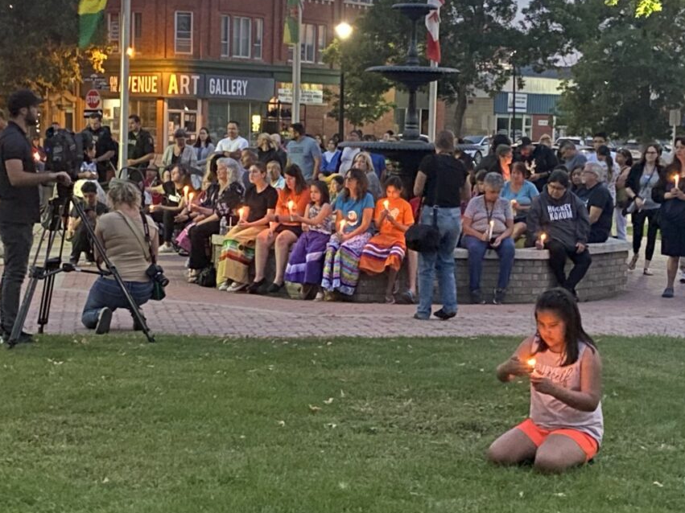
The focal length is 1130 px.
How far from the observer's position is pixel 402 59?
4867 cm

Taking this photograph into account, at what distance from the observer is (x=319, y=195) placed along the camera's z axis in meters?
13.4

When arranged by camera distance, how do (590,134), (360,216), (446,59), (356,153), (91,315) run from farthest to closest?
1. (590,134)
2. (446,59)
3. (356,153)
4. (360,216)
5. (91,315)

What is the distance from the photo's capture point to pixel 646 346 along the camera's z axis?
395 inches

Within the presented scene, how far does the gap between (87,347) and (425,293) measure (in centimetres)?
368

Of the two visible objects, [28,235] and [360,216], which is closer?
[28,235]

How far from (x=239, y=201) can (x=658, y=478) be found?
9.59 meters

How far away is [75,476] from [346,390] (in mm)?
2574

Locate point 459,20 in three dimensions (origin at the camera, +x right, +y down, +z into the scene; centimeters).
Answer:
(502, -1016, 4851)

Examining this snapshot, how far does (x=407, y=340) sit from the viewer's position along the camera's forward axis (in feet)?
32.9

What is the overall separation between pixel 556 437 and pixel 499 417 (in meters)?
1.24

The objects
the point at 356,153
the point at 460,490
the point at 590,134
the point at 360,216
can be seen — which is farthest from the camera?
the point at 590,134

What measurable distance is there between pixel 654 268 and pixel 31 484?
1351 centimetres

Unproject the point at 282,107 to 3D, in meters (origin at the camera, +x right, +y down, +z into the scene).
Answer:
(-2.95, -7.31, 55.20)

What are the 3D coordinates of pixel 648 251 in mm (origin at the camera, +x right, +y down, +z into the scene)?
(4520, -77, 16649)

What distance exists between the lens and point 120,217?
33.4ft

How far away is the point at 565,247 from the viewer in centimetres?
1298

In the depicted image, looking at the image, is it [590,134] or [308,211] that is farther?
[590,134]

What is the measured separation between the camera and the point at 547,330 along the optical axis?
19.4 ft

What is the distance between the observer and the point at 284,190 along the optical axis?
547 inches

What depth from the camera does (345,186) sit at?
13.0 meters

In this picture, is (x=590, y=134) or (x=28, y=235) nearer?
(x=28, y=235)

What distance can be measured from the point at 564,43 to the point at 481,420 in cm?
4447
